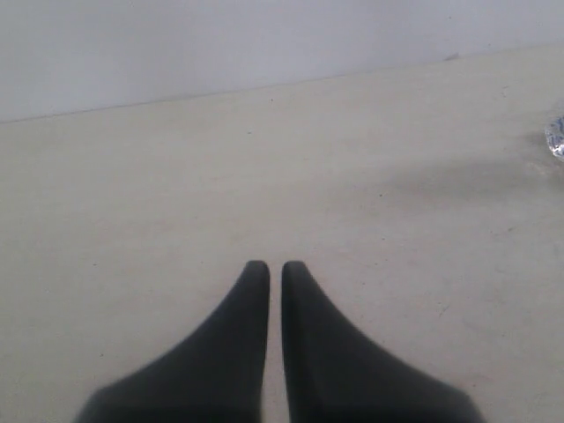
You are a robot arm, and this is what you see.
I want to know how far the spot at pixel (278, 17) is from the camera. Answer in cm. 61.0 cm
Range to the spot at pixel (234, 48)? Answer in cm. 62.8 cm
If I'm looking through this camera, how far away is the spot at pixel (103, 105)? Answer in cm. 65.7 cm
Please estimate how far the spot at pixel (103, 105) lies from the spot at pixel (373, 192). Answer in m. 0.443 m
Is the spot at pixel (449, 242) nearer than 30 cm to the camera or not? no
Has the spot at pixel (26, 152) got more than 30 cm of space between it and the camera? yes
